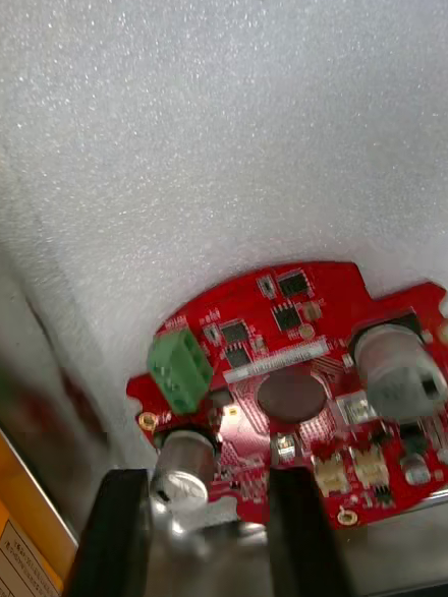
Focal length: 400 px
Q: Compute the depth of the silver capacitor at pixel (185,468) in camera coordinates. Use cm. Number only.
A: 10.2
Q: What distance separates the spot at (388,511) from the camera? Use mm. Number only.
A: 125
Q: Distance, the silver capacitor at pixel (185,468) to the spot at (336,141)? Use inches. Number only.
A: 3.4
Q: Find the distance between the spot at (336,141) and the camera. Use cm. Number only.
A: 9.0
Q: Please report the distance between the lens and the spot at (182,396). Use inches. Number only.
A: 3.8
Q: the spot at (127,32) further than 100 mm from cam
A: No
